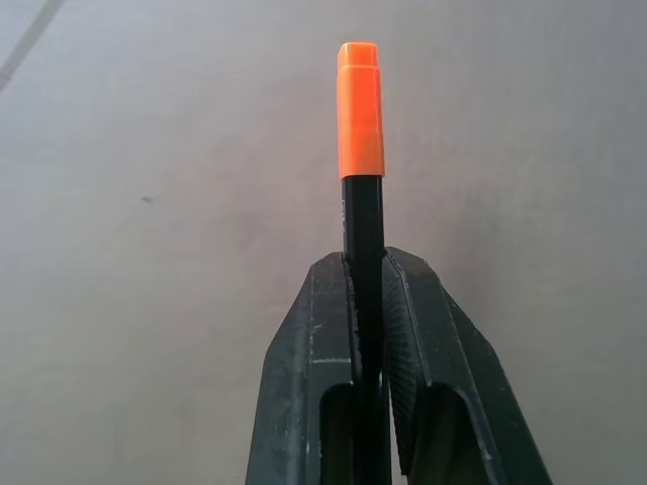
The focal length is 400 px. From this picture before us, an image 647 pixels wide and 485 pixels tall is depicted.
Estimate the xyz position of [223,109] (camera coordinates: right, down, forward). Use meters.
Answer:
(-0.038, -0.052, 0.152)

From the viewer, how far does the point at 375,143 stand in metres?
0.097

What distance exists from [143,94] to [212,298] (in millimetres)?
85

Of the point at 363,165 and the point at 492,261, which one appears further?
the point at 492,261

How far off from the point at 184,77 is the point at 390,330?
13.1 cm

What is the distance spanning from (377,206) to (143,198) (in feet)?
0.299

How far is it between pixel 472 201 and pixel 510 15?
0.093 metres

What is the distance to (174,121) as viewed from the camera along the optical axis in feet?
0.490

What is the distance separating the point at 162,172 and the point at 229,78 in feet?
0.152

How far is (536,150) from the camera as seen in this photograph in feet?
0.511

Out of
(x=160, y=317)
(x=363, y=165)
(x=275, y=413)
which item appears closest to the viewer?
(x=275, y=413)

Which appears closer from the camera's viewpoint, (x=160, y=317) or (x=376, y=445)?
(x=376, y=445)

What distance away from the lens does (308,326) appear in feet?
0.221

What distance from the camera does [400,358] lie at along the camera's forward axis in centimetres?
6.9

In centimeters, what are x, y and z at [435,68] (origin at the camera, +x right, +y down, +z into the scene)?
(4.6, -7.3, 16.3)

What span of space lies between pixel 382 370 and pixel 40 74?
166 millimetres

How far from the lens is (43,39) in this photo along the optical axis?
0.505 ft

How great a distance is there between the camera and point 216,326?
13.0cm

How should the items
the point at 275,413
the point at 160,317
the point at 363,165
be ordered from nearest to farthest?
the point at 275,413
the point at 363,165
the point at 160,317

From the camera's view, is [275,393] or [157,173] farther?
[157,173]

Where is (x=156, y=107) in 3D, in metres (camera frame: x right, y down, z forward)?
(-0.063, -0.052, 0.150)

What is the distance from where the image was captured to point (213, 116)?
0.495ft

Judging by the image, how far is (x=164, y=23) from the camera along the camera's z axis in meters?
0.160
